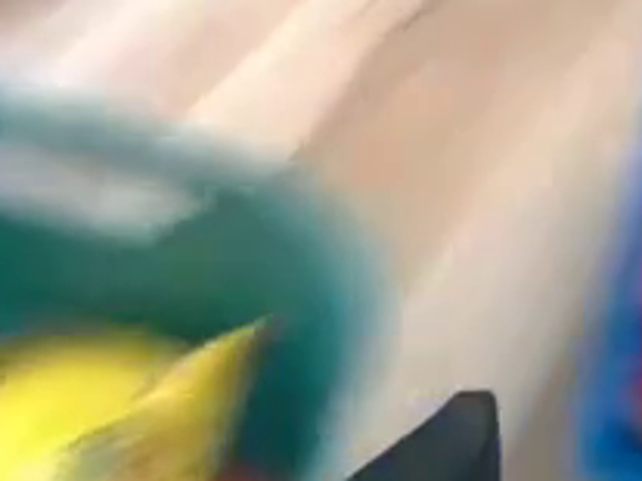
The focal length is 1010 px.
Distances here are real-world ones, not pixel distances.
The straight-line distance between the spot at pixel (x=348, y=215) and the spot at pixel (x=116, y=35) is 97 millimetres.
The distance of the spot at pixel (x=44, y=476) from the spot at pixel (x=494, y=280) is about 131 millimetres.
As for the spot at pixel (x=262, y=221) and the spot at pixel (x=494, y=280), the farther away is the spot at pixel (x=494, y=280).
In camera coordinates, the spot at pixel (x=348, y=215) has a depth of 300 millimetres.
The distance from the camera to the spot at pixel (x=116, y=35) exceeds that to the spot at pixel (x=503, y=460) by 78 millimetres.
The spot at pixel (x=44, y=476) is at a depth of 213 millimetres.
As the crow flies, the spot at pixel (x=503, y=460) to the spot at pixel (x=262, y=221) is 95 millimetres.
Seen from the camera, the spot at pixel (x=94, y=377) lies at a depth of 237 millimetres.
